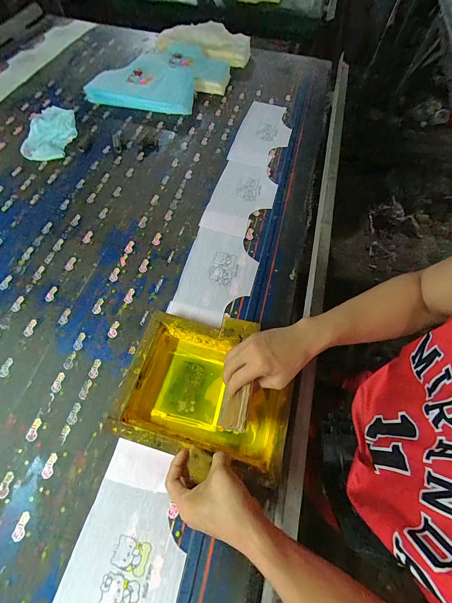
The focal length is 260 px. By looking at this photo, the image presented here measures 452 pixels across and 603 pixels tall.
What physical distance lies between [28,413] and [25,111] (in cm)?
93.1

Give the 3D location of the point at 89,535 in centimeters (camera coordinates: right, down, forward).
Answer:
(-19.4, 33.4, 37.4)

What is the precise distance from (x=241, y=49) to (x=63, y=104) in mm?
651

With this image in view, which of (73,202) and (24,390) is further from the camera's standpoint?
(73,202)

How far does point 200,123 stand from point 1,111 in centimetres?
61.4

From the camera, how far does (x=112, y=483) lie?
1.310 ft

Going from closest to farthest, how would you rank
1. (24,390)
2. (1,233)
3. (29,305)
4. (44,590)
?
(44,590) → (24,390) → (29,305) → (1,233)

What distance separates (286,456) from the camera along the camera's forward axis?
1.360ft

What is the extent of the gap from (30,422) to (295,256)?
1.976ft

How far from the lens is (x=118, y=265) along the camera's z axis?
0.57 meters

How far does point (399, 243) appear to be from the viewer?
5.822ft

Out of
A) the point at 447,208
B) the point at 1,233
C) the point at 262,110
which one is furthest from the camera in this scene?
the point at 447,208

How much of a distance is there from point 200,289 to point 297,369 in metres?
0.27

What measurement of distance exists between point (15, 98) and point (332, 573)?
4.440 ft

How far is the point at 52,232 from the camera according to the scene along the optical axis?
23.69 inches

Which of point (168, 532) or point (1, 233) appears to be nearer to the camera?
point (168, 532)

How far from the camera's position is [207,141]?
759 mm

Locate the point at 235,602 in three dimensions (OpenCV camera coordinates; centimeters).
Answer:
(1.4, 41.6, 36.3)

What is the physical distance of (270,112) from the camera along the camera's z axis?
835 mm

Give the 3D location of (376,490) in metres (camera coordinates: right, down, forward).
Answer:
(0.198, 0.248, 0.345)

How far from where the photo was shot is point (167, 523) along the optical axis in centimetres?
38.3

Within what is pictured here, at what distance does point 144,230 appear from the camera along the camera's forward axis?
0.61 metres

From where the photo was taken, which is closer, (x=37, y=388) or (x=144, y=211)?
(x=37, y=388)
